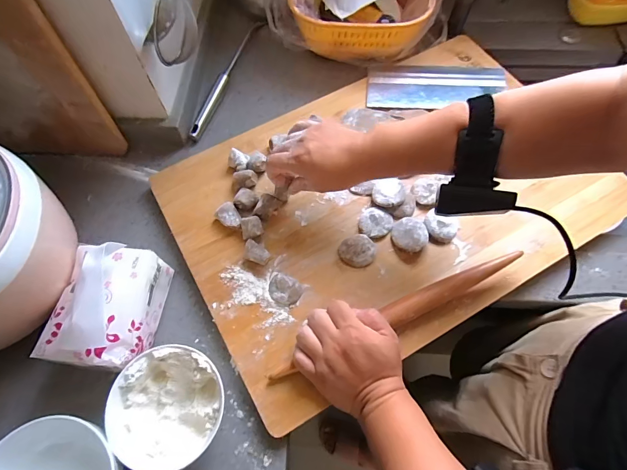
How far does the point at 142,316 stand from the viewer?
0.370 meters

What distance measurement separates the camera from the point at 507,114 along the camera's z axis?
311 millimetres

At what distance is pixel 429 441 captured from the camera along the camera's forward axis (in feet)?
0.973

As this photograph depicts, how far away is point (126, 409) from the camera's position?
0.344 meters

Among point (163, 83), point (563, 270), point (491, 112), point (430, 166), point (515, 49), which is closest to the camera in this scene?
point (491, 112)

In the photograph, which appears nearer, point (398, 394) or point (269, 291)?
point (398, 394)

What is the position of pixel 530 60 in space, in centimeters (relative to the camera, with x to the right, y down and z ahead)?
(39.9, -32.2, 67.3)

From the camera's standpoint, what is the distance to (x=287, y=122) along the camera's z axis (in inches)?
20.95

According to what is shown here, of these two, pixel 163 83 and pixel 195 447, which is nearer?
pixel 195 447

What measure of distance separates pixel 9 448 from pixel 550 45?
0.956 meters

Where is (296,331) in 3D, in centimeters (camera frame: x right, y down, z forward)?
(-2.0, 11.2, 39.8)

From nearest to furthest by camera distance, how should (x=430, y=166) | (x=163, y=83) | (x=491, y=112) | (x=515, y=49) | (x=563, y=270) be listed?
(x=491, y=112)
(x=430, y=166)
(x=563, y=270)
(x=163, y=83)
(x=515, y=49)

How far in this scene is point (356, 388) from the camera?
0.346 metres

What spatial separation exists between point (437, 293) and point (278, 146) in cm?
24.9

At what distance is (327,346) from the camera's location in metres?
0.353

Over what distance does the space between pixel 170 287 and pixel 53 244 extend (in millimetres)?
133

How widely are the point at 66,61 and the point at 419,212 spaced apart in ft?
1.529

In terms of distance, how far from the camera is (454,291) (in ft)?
1.322

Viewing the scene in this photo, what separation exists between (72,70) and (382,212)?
0.413 metres

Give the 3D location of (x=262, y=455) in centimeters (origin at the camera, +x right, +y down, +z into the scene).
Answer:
(-5.5, 23.5, 36.2)

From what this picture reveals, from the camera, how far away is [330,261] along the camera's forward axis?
43.7 centimetres

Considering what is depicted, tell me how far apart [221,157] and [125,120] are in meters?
0.151

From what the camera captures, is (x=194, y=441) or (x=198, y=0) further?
(x=198, y=0)
